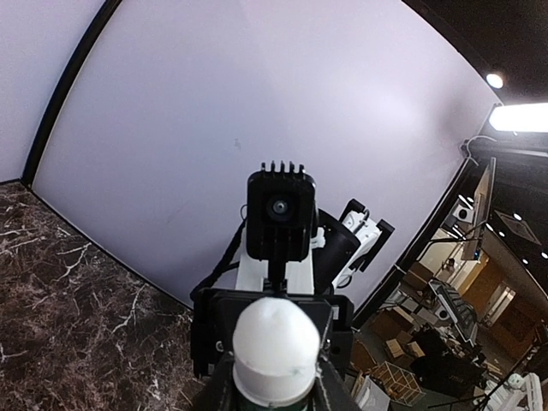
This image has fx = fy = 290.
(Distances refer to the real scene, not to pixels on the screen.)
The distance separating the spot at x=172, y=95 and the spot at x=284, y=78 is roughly 26.5cm.
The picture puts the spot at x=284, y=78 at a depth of 62.4cm.
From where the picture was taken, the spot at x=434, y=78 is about 60.6cm away.
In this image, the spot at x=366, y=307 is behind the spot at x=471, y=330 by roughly 16.8cm.
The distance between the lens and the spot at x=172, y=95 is 63.7cm.
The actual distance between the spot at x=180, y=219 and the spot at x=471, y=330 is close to 77.6cm.
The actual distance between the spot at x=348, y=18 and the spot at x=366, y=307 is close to 73.5cm.
